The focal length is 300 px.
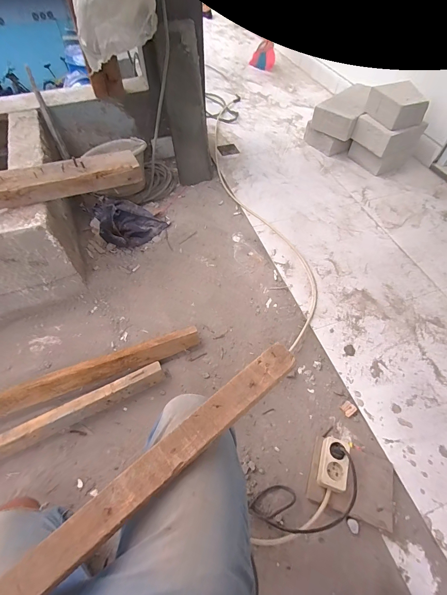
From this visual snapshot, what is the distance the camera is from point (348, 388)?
82.7 cm

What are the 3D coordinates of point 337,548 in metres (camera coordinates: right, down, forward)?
(0.244, 0.541, 0.635)

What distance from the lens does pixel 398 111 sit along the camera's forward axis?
48.24 inches

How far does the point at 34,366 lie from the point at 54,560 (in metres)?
0.607

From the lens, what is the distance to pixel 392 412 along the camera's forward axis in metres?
0.785

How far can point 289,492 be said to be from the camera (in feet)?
2.246

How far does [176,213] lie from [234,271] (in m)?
0.392

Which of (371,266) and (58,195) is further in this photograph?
(371,266)

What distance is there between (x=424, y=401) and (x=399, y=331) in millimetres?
219

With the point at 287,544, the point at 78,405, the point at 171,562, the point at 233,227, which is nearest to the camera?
the point at 171,562

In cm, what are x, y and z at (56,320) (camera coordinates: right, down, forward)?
(-53.9, 7.4, 95.0)

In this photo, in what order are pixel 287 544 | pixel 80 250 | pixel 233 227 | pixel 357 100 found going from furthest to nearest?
1. pixel 357 100
2. pixel 233 227
3. pixel 80 250
4. pixel 287 544

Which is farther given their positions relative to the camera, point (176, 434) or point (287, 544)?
point (287, 544)

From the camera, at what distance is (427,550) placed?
24.99 inches

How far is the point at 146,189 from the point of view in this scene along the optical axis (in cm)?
126.6

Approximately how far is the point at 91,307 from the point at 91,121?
2.660ft

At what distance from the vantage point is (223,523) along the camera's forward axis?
1.341 feet

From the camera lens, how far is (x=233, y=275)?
42.31 inches

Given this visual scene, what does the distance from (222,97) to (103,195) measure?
1109 mm

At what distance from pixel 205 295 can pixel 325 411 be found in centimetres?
51.2

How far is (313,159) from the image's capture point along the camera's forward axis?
1.490 metres

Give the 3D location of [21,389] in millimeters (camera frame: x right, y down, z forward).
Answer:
(-520, 236, 760)

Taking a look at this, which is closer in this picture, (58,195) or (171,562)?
(171,562)
